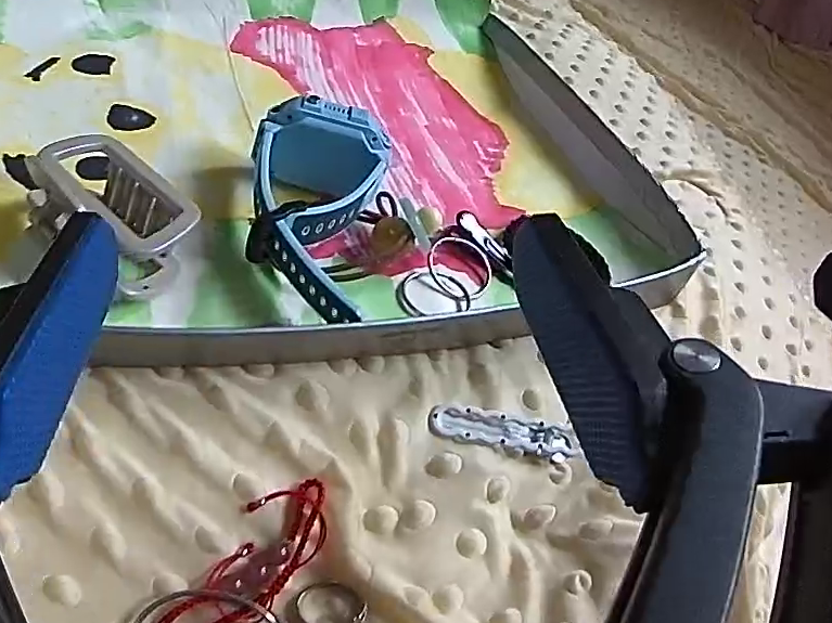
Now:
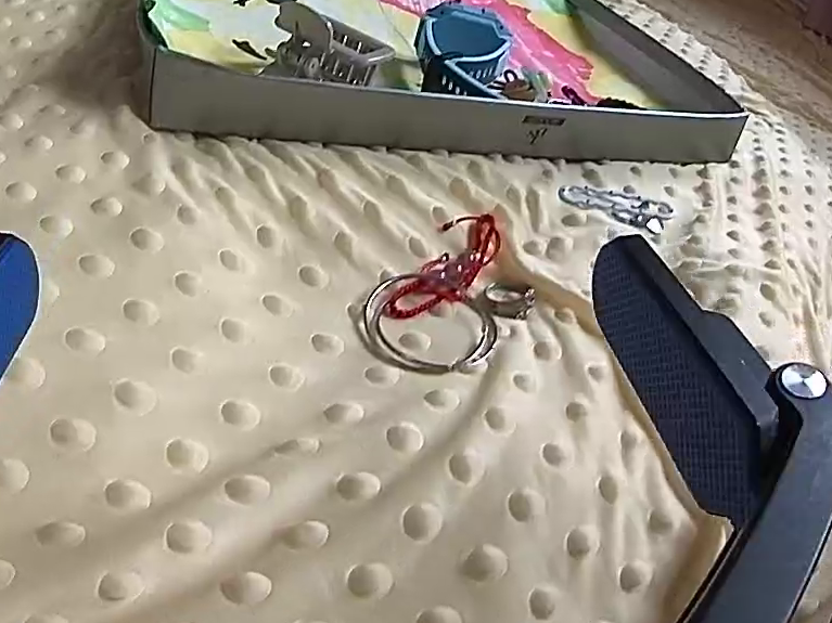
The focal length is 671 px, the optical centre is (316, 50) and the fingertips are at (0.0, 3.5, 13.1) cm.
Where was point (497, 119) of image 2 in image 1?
[332, 338]
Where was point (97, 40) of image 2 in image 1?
out of view
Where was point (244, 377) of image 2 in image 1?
out of view
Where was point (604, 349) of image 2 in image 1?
out of view
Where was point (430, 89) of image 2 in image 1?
[255, 256]
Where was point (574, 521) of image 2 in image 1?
out of view
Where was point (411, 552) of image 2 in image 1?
out of view
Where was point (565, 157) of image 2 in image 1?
[449, 346]
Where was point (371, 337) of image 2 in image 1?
out of view
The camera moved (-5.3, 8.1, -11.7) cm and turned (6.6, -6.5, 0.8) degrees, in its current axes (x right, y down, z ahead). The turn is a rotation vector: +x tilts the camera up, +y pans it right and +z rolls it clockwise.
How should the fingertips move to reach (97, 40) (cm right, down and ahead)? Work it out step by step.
Match in image 1: out of view, so can't triangulate
Estimated depth ≈ 34.0 cm
Right of the camera ≈ -11.6 cm
Down from the camera ≈ -0.5 cm
From the fingertips = (right, down, depth) - fingertips = (-11.6, -0.5, 34.0) - (0.0, 3.5, 13.1) = (-11.6, -4.0, 20.9) cm
If I closed now, would that point be between the fingertips? no
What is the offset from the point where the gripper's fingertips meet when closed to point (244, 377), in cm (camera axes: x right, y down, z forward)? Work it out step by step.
Match in image 1: out of view, so can't triangulate
Estimated depth ≈ 18.3 cm
Right of the camera ≈ -2.2 cm
Down from the camera ≈ 9.8 cm
From the fingertips = (right, down, depth) - fingertips = (-2.2, 9.8, 18.3) - (0.0, 3.5, 13.1) = (-2.2, 6.3, 5.2) cm
If I closed now, would that point be between the fingertips? no
